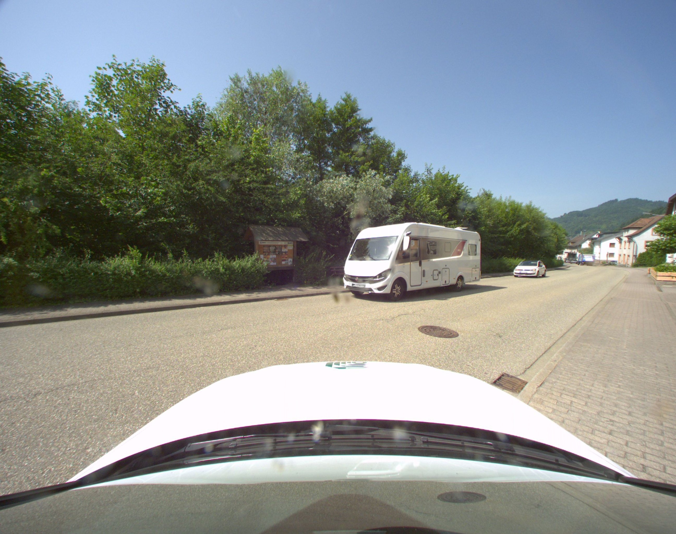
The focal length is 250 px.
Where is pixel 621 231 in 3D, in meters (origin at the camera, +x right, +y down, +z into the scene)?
(84.08, -10.11, 76.16)

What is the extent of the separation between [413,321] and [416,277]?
133 inches

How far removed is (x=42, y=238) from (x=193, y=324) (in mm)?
5307

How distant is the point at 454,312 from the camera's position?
278 inches

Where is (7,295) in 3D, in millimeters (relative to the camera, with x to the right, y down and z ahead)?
(-7969, 700, 6007)

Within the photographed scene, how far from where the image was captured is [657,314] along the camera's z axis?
7.18m

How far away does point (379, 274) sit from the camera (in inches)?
343

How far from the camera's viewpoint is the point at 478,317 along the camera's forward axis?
21.6ft

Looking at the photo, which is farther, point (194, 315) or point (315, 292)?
point (315, 292)

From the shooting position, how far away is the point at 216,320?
5532 mm

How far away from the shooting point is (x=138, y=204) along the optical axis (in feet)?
30.2

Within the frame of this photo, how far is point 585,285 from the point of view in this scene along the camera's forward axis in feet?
52.5

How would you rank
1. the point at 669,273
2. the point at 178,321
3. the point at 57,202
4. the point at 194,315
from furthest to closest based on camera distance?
the point at 669,273 → the point at 57,202 → the point at 194,315 → the point at 178,321

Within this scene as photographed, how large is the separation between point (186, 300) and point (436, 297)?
27.2 ft

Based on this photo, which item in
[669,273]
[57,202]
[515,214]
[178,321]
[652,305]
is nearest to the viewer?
[178,321]

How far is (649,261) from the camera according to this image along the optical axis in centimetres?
5269

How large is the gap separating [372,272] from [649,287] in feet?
62.2

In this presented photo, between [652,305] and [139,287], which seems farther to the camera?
[652,305]

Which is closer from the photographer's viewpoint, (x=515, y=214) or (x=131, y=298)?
(x=131, y=298)

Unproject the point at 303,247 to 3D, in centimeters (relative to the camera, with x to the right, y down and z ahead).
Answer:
(-269, -122, 1747)

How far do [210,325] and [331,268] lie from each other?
993 centimetres

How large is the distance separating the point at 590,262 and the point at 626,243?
11053mm

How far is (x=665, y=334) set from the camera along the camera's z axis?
17.2 feet
